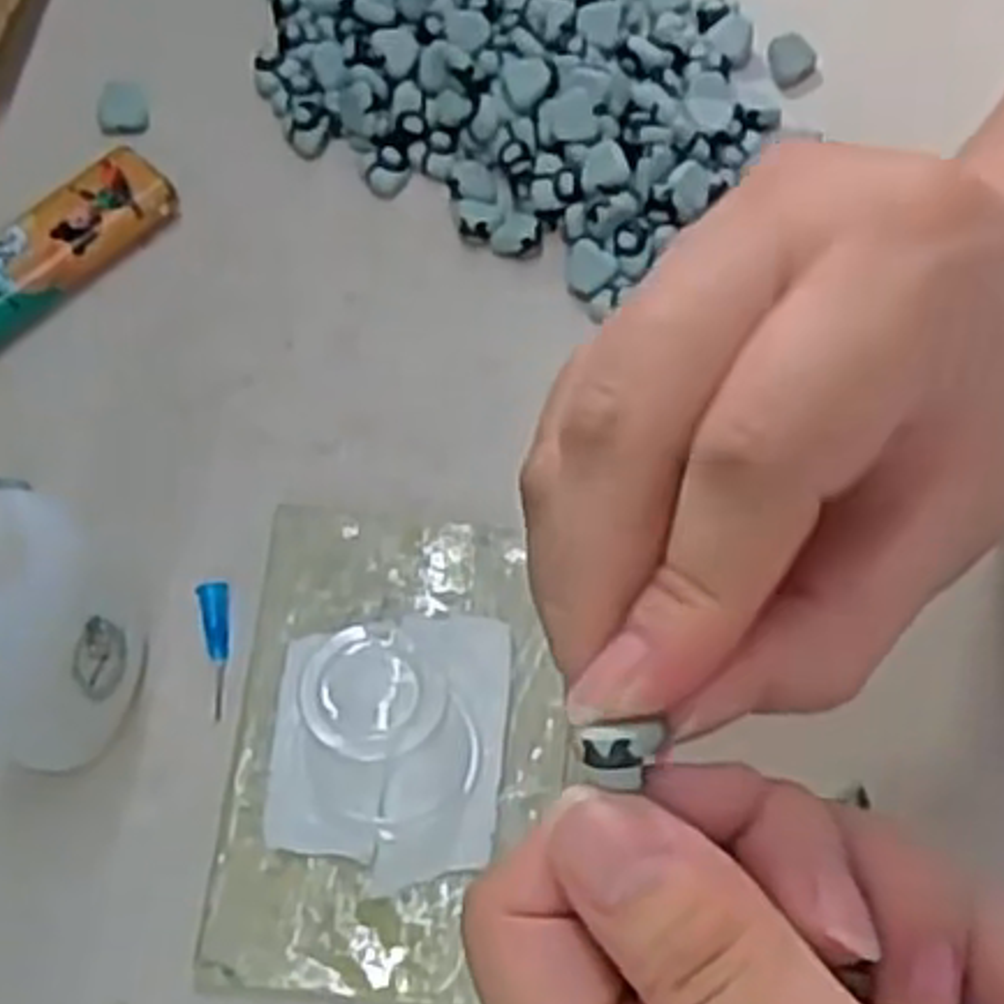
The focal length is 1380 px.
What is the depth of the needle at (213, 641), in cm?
29.9
